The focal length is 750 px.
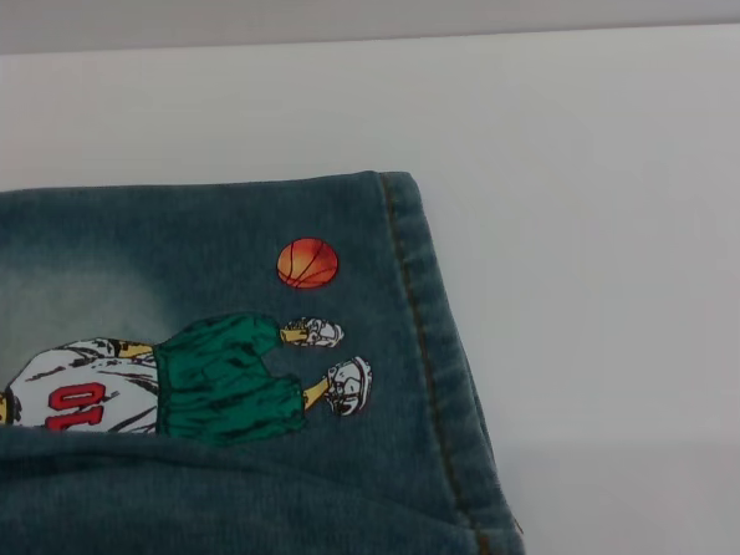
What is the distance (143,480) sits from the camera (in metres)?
0.245

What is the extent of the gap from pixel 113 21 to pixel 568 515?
0.337 m

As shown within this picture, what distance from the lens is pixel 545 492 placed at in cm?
26.6

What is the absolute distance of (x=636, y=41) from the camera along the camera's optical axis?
427 mm

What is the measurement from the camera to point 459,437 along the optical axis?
26.1 cm

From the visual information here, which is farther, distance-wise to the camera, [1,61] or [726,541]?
[1,61]

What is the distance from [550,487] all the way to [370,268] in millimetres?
112

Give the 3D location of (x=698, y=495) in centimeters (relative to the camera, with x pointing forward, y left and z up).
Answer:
(26.5, -11.4, -7.6)

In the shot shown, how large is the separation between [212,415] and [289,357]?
0.036 m

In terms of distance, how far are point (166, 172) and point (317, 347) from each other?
0.435ft

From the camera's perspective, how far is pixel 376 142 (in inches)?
14.92

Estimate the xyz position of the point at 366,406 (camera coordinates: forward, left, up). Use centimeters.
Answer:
(27.5, 0.1, -4.7)

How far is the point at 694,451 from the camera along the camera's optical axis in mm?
275

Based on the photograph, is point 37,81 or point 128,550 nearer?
point 128,550

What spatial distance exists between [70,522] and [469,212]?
0.208 meters

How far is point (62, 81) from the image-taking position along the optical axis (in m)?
0.412

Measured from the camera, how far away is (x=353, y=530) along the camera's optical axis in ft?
0.783

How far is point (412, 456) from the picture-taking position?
0.259 m

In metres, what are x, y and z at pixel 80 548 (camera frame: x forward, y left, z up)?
(0.232, 0.088, -0.083)

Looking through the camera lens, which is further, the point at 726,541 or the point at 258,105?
the point at 258,105

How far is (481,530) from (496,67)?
26.7 cm
